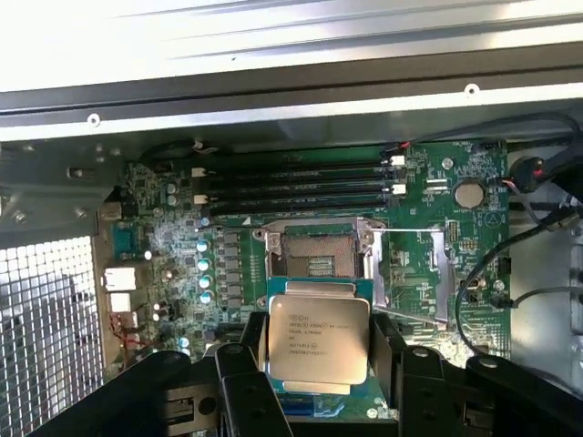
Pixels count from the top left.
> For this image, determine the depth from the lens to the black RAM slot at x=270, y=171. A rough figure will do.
roughly 28 centimeters
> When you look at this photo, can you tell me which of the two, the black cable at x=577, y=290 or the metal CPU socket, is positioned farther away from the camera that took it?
the black cable
